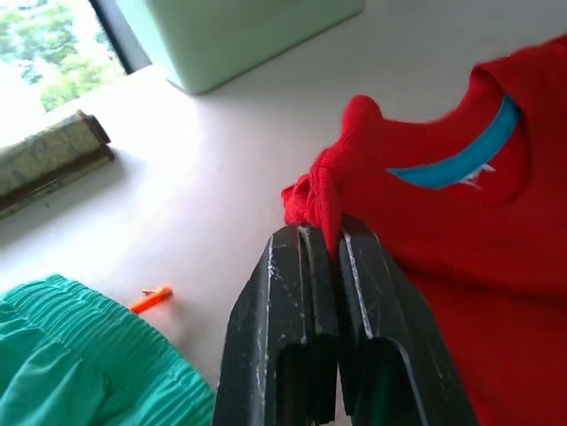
Find the real distance, not the image one, between the spot at pixel x=397, y=316 and the spot at pixel x=341, y=159.
[A] 43 mm
[B] 30 mm
[C] 61 mm
[D] 87 mm
[C]
hey which is further back, the spot at pixel x=303, y=264 or the spot at pixel x=517, y=106
[A] the spot at pixel x=303, y=264
[B] the spot at pixel x=517, y=106
[B]
Need the closer of the spot at pixel x=341, y=159 and the spot at pixel x=382, y=296 to the camera.
[A] the spot at pixel x=382, y=296
[B] the spot at pixel x=341, y=159
[A]
Answer this for the image: the spot at pixel x=476, y=141 closer to the camera than the spot at pixel x=323, y=269?
[A] No
[B] Yes
[A]
quick q: the spot at pixel x=397, y=316 under 100 mm from the cam?
[A] No
[B] Yes
[B]
